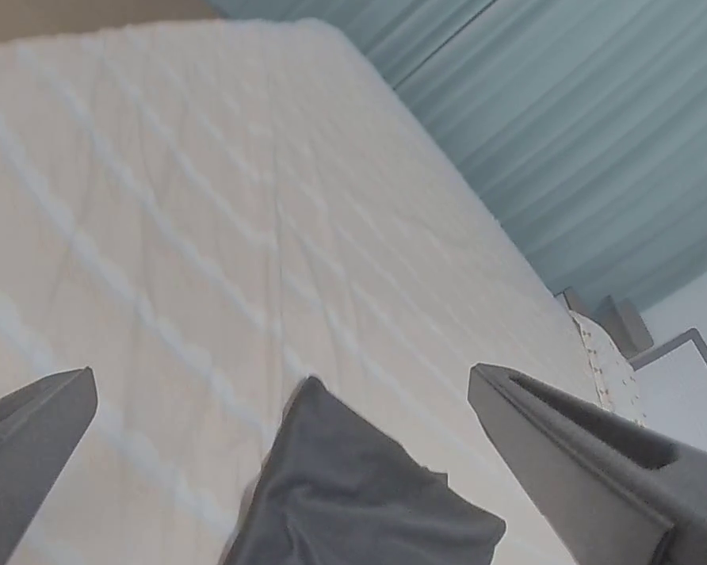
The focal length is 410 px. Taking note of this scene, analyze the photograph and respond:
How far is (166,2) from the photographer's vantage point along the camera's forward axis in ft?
4.153

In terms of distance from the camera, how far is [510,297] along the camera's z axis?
1070 millimetres

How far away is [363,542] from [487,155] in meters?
1.637

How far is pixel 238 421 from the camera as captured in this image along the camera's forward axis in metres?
0.288

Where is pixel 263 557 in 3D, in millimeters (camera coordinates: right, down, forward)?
(-51, 181, 247)

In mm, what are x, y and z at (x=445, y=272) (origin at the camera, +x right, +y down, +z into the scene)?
(174, -16, 784)

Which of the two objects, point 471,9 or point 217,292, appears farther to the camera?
point 471,9

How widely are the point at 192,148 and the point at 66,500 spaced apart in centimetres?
31.8

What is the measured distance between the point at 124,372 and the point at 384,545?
248 mm

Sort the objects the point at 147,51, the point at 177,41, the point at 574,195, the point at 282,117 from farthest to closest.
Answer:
the point at 574,195 → the point at 282,117 → the point at 177,41 → the point at 147,51

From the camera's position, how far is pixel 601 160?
5.238 ft

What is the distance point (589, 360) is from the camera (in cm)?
153.6

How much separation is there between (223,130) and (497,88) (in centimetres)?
143.2

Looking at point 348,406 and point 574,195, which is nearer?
point 348,406

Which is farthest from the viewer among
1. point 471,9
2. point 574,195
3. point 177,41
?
point 574,195

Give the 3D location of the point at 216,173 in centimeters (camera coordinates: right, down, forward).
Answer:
(-13.6, -10.7, 38.4)

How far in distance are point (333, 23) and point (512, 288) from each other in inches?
47.97

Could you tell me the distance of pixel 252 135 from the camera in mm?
471

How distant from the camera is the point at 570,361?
1286mm

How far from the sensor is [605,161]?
159.4cm

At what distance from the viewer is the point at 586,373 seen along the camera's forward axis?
1.404m

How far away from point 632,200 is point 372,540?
190.5 cm

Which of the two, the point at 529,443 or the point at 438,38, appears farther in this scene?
the point at 438,38
